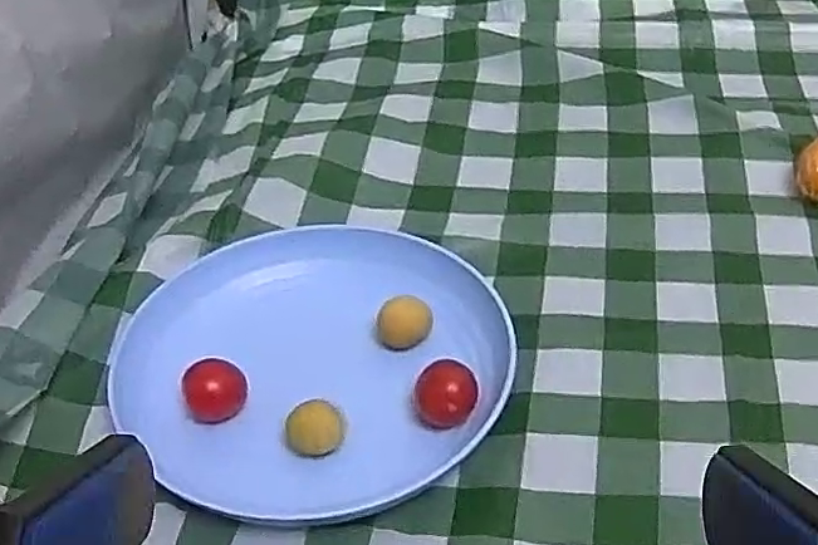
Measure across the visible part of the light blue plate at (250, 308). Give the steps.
Physical span ≈ 20.0 cm
Edges: (106, 399), (517, 353)
Apparent span = √((517 - 106)² + (399 - 353)²) = 414 px
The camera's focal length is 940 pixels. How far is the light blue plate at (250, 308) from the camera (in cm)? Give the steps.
Depth = focal length × physical span / apparent span = 940 × 20.0 / 414 = 45.4 cm
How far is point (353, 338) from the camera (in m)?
0.484
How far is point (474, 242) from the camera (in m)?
0.544
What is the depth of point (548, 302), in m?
0.502
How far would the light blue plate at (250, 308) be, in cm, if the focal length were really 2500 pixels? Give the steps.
Depth = focal length × physical span / apparent span = 2500 × 20.0 / 414 = 120.8 cm
